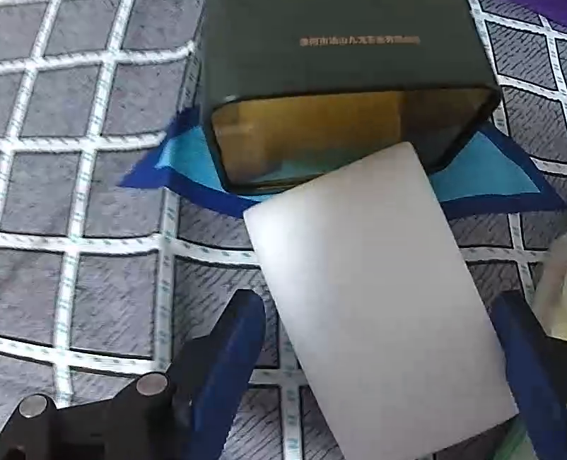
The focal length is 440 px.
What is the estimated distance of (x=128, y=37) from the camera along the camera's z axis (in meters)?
0.165

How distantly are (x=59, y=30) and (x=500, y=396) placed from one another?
8.67 inches

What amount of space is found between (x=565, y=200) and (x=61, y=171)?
202mm

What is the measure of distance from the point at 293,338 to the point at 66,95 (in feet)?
0.440

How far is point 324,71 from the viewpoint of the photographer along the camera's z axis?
0.315 feet

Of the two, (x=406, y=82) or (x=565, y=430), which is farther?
(x=406, y=82)

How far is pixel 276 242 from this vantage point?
0.378ft

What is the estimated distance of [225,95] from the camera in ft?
0.315

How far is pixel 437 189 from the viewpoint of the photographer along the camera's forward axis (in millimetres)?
151

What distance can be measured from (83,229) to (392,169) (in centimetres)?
10.8

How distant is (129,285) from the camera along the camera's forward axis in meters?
0.137

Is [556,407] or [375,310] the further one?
[375,310]

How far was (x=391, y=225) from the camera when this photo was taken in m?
0.110

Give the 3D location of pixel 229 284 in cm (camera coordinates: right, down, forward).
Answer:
(-1.8, 1.8, 14.2)

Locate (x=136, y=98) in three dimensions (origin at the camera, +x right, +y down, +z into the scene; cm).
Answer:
(-6.0, -4.9, 15.9)

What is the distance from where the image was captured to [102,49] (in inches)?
6.47

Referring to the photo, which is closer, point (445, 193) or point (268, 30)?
point (268, 30)
